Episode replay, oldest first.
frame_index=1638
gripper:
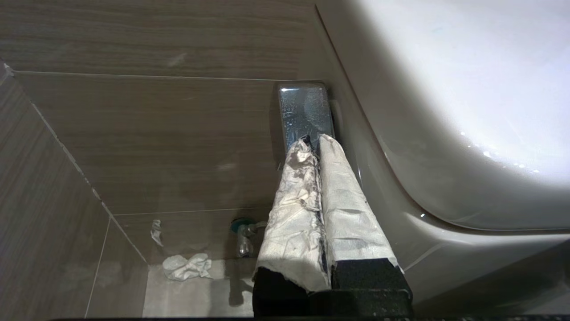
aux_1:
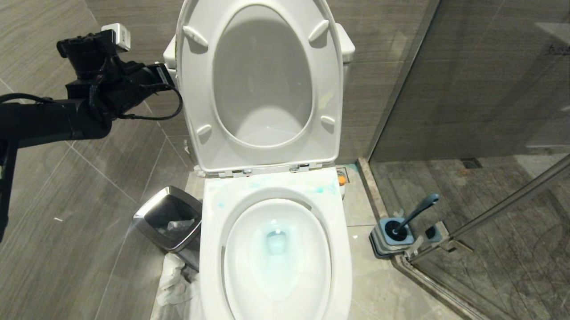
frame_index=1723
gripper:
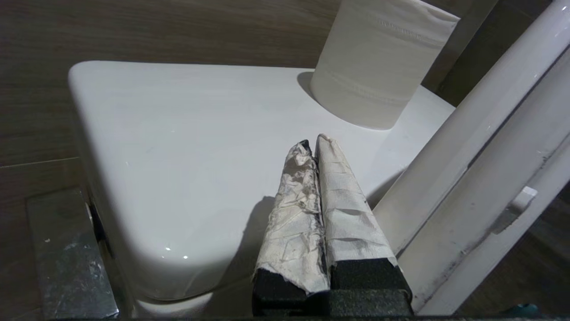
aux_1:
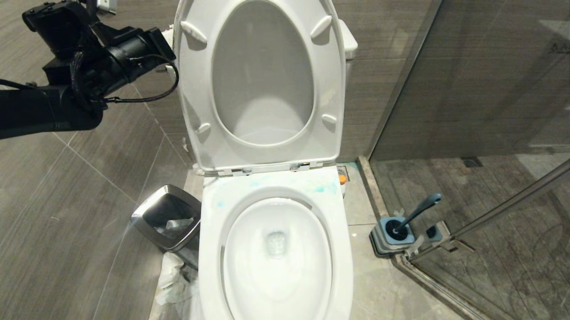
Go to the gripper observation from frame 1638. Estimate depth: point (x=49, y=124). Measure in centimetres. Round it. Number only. 40
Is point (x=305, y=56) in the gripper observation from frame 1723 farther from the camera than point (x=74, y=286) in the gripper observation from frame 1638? yes
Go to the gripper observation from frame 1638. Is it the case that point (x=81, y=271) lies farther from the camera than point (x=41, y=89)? yes
